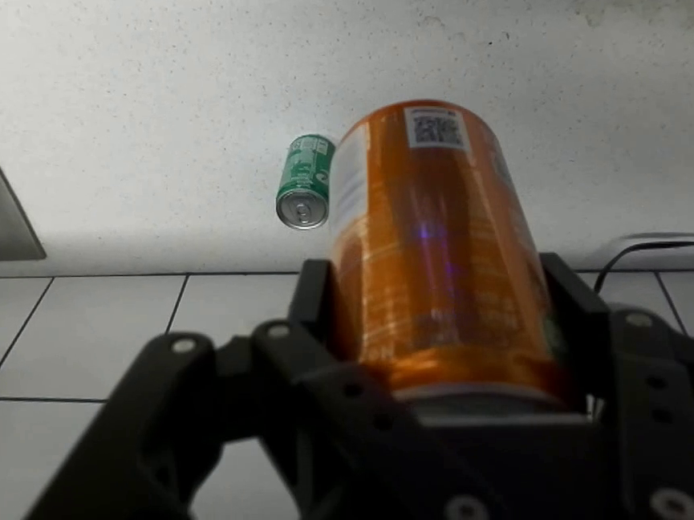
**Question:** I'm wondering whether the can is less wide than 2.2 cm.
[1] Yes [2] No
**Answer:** 2

